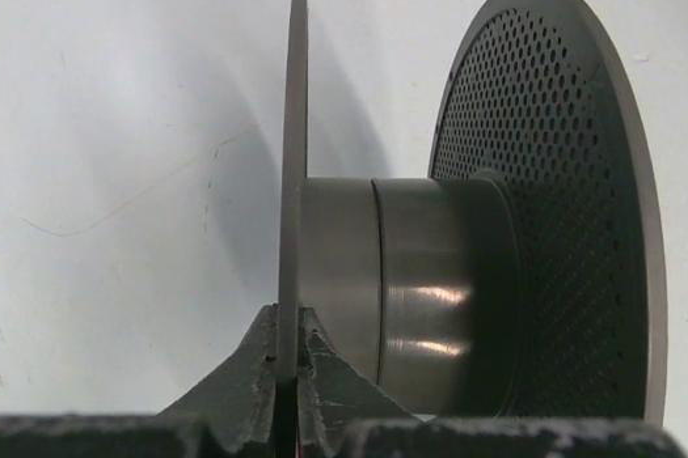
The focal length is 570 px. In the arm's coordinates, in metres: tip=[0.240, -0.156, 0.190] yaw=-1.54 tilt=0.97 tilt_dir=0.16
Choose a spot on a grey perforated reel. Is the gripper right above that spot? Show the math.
Grey perforated reel: at (482, 281)
Spot straight below the gripper: (354, 309)
Offset right in the picture ≈ 0.051 m
Offset up in the picture ≈ 0.010 m
Picture right, in the arm's axes = (cos(yaw), sin(yaw)) = (cos(-1.54), sin(-1.54)) = (0.031, -1.000)
Picture up, in the arm's axes = (-sin(yaw), cos(yaw)) = (1.000, 0.031)
Move = offset right * picture right + offset up * picture up = 0.051 * (0.031, -1.000) + 0.010 * (1.000, 0.031) = (0.012, -0.051) m
Goal = tip + move = (0.240, -0.156) + (0.012, -0.051) = (0.252, -0.207) m
Length of the move = sqrt(0.012^2 + (-0.051)^2) = 0.052 m
Lined up (within 0.02 m)? 0.052 >= 0.02, so no
